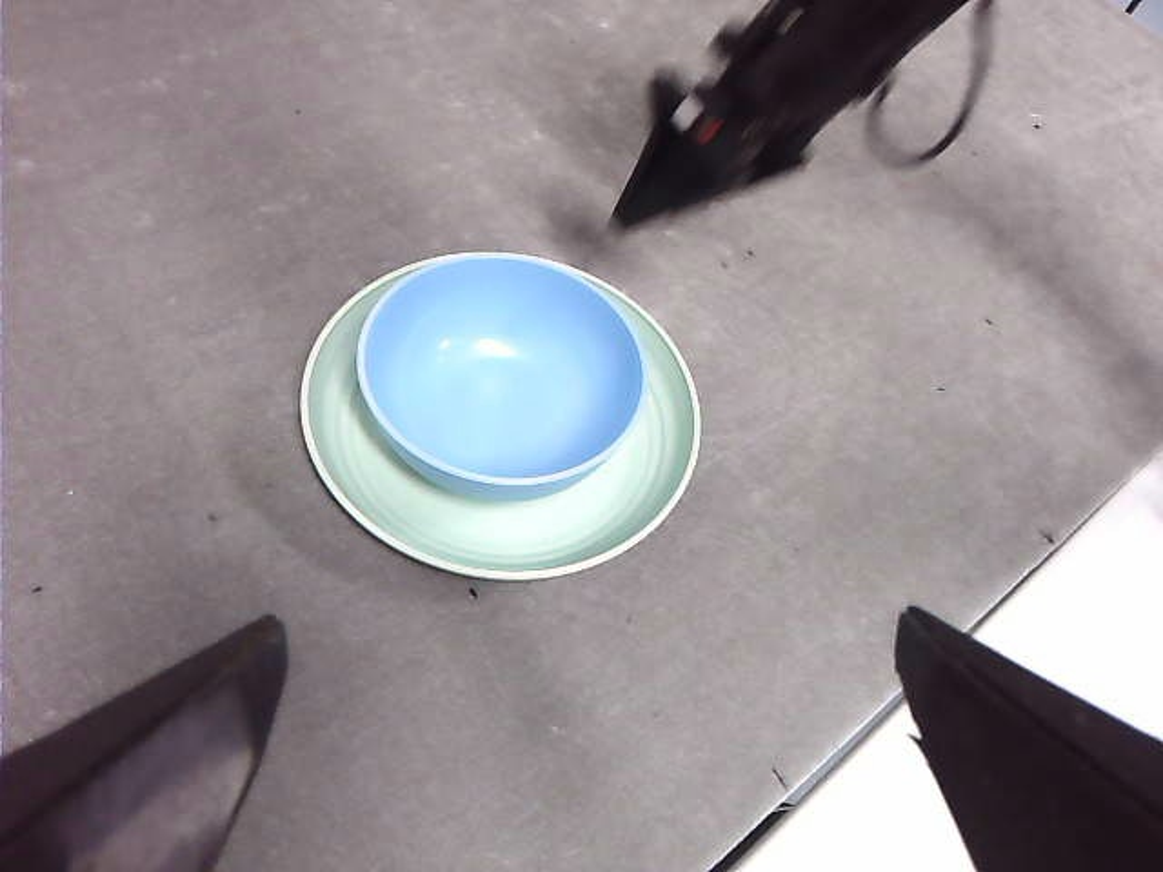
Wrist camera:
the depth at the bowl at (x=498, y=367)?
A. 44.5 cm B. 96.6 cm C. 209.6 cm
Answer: A.
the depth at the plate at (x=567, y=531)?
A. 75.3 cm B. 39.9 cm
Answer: B.
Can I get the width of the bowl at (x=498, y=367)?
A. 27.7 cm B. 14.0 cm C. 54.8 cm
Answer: B.
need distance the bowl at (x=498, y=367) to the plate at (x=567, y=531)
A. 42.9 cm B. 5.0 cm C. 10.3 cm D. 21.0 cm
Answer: C.
